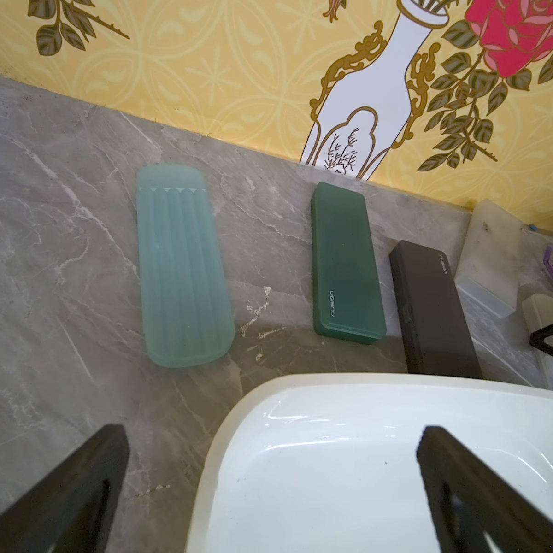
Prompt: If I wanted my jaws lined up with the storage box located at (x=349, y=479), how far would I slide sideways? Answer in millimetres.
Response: right by 64 mm

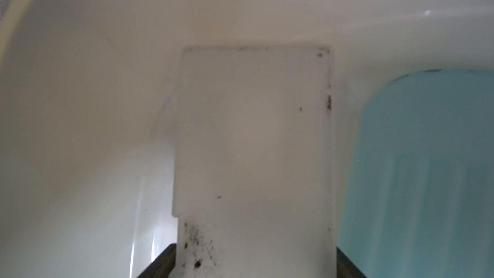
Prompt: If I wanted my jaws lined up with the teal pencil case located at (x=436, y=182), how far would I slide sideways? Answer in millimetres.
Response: right by 87 mm

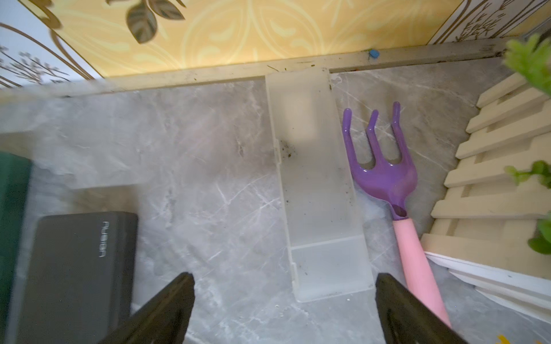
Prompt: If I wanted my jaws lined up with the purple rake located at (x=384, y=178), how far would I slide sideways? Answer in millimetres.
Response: right by 112 mm

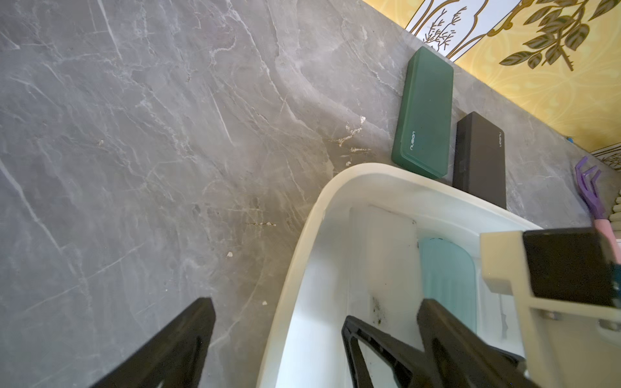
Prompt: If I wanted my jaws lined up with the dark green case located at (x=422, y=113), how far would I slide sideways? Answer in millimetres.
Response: right by 151 mm

